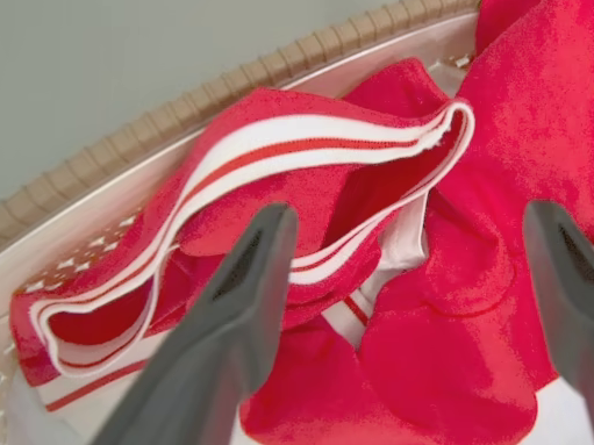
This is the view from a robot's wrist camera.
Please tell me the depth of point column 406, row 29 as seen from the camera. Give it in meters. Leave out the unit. 0.183
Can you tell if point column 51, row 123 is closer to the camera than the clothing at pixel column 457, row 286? No.
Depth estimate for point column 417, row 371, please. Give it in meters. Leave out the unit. 0.187
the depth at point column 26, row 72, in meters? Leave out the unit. 0.329
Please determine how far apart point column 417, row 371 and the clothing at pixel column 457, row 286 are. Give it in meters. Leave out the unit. 0.032
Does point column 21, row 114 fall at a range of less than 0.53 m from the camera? Yes.
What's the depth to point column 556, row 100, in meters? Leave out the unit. 0.157
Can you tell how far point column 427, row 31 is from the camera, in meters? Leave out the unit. 0.184
